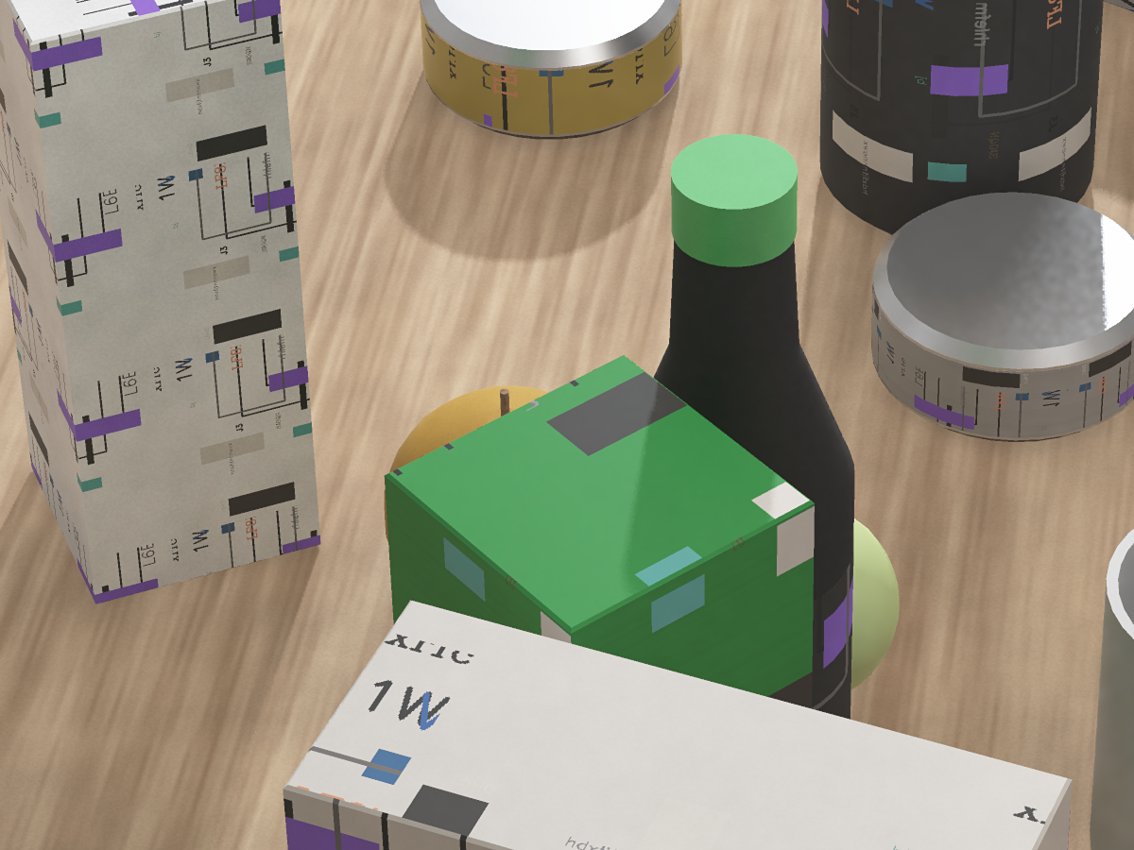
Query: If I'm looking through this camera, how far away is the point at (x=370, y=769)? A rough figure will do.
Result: 1.0 m.
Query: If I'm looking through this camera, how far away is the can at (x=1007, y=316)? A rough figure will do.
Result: 1.4 m.
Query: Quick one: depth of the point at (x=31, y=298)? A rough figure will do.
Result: 1.3 m.
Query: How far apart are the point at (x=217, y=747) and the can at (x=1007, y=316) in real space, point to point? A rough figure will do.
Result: 0.3 m.
